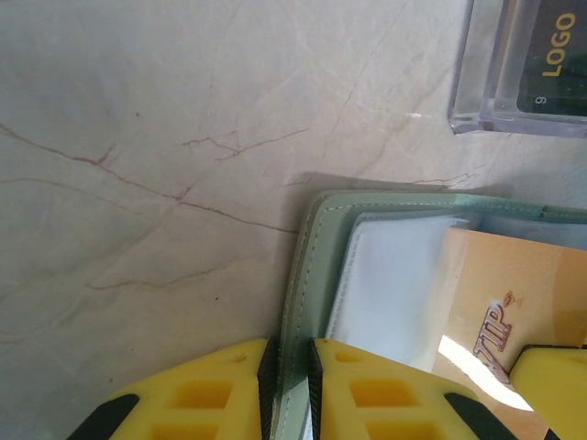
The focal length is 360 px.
Operator: Tell me the distance from the viewpoint to the sage-green card holder at 311,276.
Robot: 8.8 cm
Operator: How far is the orange-tan card at 514,293 from where the picture was taken?
Robot: 11.5 cm
Operator: Need depth of the surface at 492,62 from the camera.
Robot: 10.4 cm
Operator: Along the viewing direction, how far away is the surface at 345,294?
Robot: 9.6 cm
Operator: Hey, which is nearer the camera, the surface at 438,14 or the surface at 433,279?
Robot: The surface at 438,14
